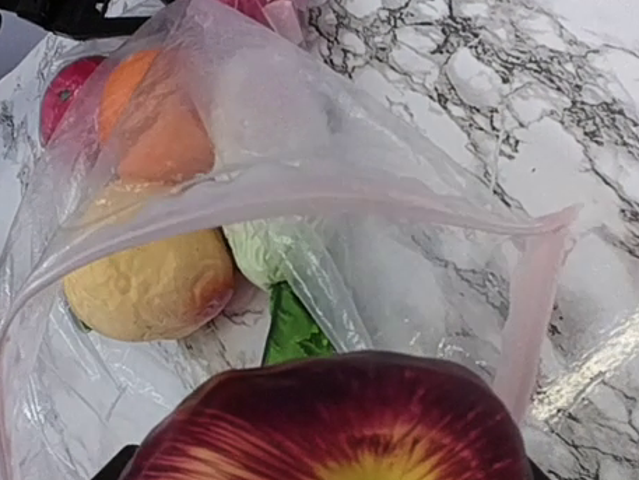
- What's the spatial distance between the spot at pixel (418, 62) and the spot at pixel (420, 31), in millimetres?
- 23 mm.
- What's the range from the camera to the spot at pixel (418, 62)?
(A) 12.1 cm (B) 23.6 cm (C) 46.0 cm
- B
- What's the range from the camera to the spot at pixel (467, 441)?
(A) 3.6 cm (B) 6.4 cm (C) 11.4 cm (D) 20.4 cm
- B
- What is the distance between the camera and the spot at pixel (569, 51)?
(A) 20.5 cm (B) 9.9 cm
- A
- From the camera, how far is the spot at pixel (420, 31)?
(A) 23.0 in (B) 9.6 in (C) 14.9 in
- B
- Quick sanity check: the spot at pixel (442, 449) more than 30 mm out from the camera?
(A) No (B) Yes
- B
